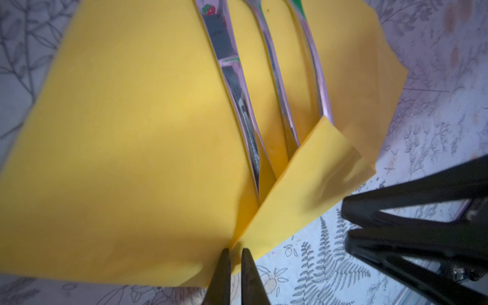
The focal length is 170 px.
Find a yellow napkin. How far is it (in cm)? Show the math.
Pixel: (127, 195)
Opposite edges: (203, 27), (203, 285)
Apparent size = 285 − 27 = 258 px
Real size ≈ 12.5 cm
Depth = focal length × real size ÷ apparent size = 170 × 12.5 ÷ 258 = 8.2 cm
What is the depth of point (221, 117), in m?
0.088
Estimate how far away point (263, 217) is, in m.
0.098
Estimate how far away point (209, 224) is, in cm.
9.2
